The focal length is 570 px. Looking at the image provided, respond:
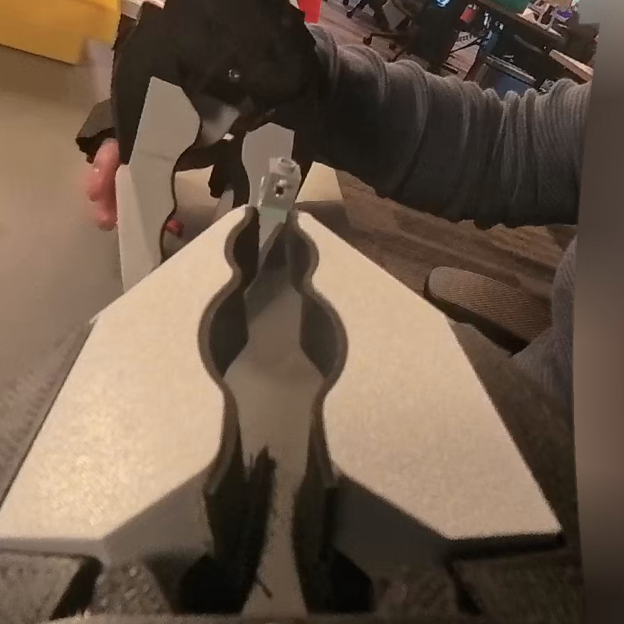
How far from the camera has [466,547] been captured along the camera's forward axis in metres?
0.07

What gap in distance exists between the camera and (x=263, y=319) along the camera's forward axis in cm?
28.5

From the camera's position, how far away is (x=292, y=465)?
0.743 ft

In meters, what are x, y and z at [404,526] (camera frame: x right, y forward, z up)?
(0.010, 0.069, -0.024)

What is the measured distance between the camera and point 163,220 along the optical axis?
23.2 centimetres

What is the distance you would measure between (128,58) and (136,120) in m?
0.03

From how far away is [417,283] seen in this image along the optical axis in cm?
190.3

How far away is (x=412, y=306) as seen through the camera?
10.2 centimetres

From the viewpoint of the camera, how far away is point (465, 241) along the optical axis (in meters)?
2.31

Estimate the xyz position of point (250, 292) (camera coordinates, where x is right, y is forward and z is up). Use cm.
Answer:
(-3.3, 29.7, 1.1)

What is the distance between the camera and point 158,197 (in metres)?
0.23

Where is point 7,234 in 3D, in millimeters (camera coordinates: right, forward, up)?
(-136, 247, 36)

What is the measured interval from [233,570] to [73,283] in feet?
0.45

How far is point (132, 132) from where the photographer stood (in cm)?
22.6
